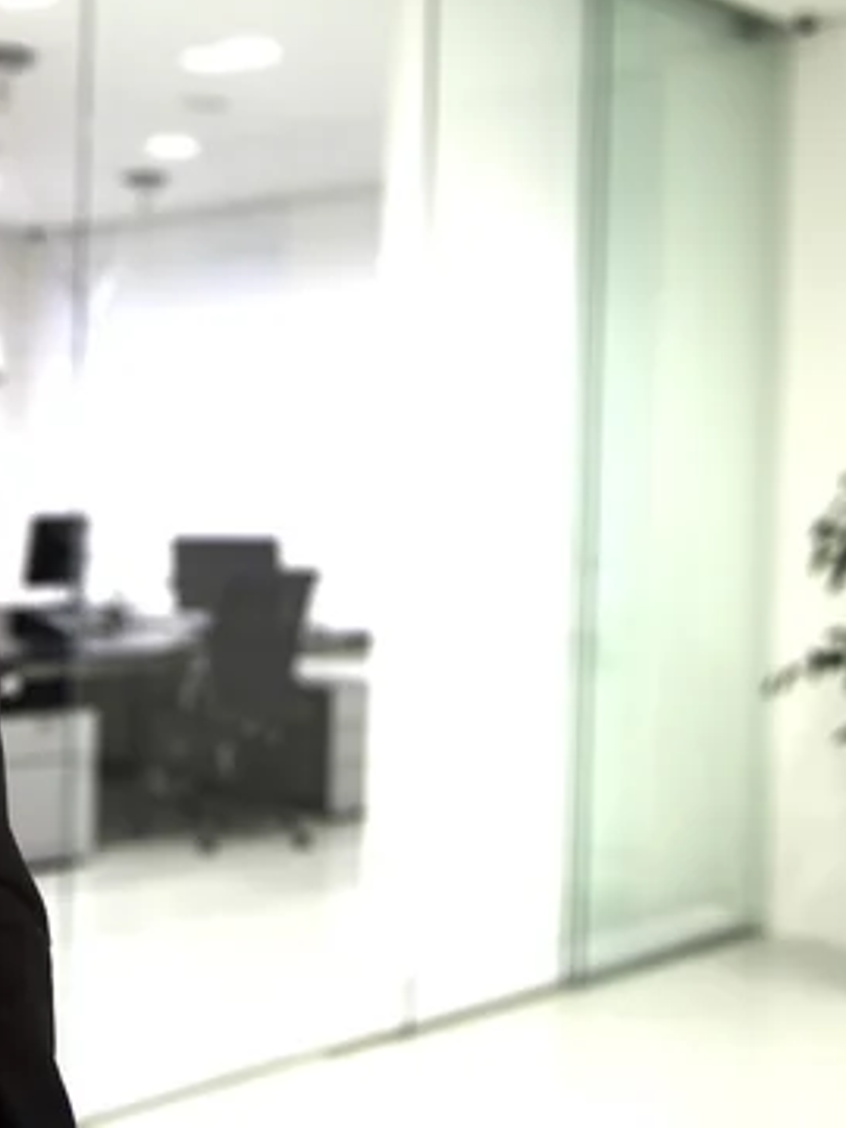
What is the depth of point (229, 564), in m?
4.02
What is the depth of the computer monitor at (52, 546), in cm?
378.7
